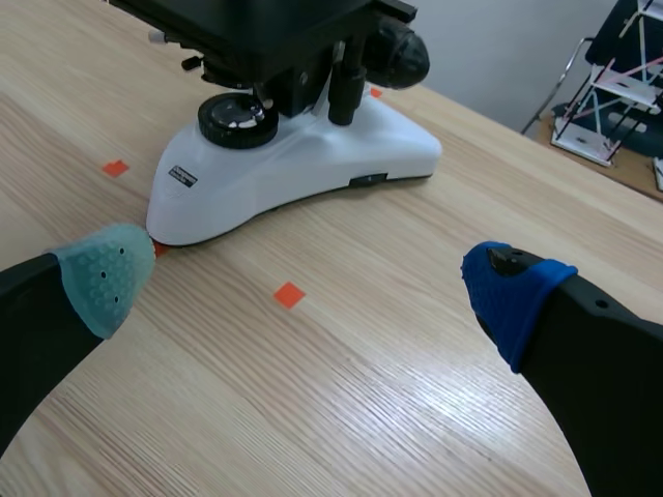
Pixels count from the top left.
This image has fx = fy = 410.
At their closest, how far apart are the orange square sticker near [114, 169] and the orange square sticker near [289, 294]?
19.8 centimeters
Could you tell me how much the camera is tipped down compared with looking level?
51 deg
